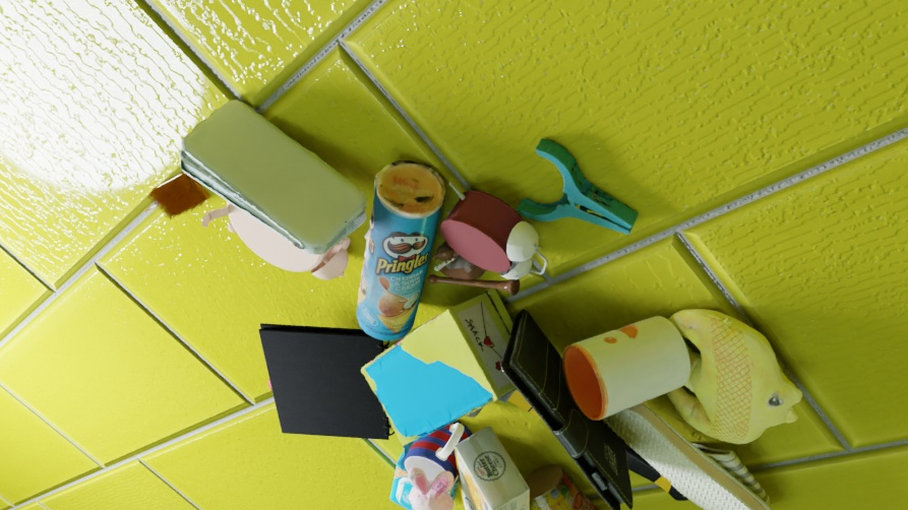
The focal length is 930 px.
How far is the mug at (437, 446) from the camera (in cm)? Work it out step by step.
Edge pixels: (397, 464), (472, 432)
Actual size: about 11.2 cm
Apparent size = sqrt((472 - 397)^2 + (464 - 432)^2) = 82 px
Depth = focal length * actual size / apparent size = 930 * 11.2 / 82 = 127.0 cm
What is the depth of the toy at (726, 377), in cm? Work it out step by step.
Edge pixels: (667, 394), (802, 394)
Actual size: about 14.0 cm
Apparent size = 802 - 667 = 135 px
Depth = focal length * actual size / apparent size = 930 * 14.0 / 135 = 96.4 cm
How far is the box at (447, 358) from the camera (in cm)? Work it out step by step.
Edge pixels: (372, 391), (512, 322)
Actual size: about 18.8 cm
Apparent size = sqrt((512 - 372)^2 + (391 - 322)^2) = 156 px
Depth = focal length * actual size / apparent size = 930 * 18.8 / 156 = 112.1 cm
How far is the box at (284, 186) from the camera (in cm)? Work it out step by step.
Edge pixels: (197, 124), (350, 234)
Actual size: about 20.2 cm
Apparent size = sqrt((350 - 197)^2 + (234 - 124)^2) = 188 px
Depth = focal length * actual size / apparent size = 930 * 20.2 / 188 = 99.9 cm
